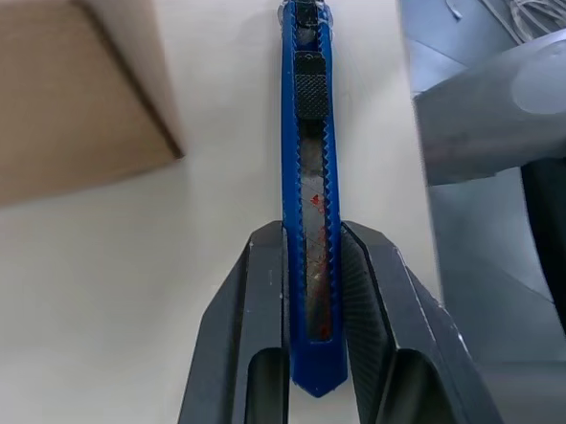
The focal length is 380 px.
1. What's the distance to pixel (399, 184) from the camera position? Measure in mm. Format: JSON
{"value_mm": 116}
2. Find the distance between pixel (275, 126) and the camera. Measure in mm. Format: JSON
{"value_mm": 120}
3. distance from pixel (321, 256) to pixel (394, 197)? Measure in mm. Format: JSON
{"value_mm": 35}
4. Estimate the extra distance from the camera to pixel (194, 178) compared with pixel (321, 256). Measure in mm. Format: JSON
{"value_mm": 21}
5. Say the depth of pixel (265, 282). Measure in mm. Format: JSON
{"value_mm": 69}
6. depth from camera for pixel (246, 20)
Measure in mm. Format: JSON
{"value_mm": 134}
